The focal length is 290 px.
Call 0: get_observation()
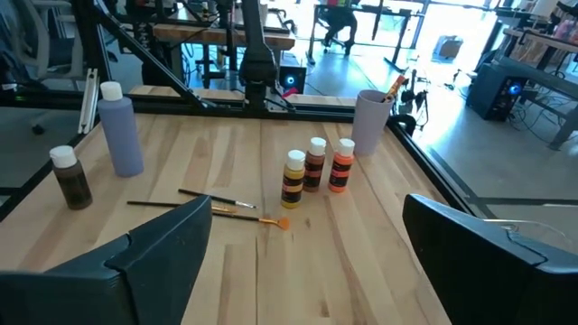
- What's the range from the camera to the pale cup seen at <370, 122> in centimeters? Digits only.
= 62.2
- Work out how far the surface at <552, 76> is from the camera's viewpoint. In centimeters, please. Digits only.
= 271.4
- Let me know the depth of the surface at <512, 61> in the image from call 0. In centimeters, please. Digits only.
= 305.5
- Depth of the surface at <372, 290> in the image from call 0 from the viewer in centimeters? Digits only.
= 38.0
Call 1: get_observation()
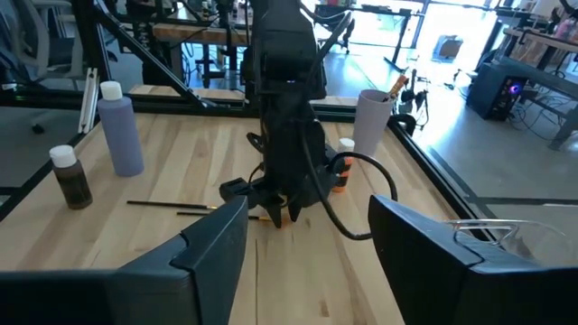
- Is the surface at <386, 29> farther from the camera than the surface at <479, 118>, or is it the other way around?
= surface at <386, 29>
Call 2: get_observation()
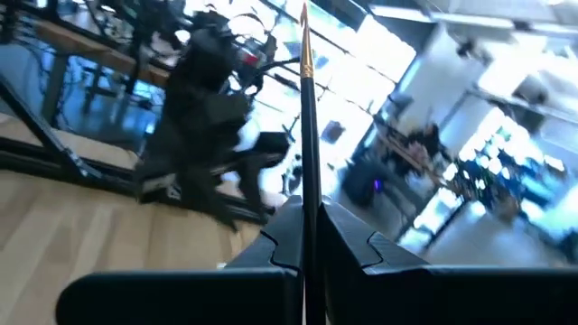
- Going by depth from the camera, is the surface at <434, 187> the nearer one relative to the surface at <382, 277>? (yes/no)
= no
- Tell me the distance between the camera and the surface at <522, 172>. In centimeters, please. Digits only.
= 429.8
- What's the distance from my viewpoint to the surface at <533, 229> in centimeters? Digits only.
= 430.7
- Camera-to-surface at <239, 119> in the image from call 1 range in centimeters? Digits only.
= 75.5
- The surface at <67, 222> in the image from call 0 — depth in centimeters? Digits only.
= 42.3
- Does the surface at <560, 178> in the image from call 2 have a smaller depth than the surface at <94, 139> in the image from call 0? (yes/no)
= no
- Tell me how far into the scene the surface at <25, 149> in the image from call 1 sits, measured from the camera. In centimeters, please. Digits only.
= 196.5
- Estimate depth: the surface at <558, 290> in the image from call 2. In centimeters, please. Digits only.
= 3.5
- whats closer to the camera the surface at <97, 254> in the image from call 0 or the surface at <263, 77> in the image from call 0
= surface at <97, 254> in the image from call 0
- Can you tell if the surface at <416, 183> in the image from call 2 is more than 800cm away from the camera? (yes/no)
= no
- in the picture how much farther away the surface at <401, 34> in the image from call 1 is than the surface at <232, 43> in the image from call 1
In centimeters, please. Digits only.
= 259.2
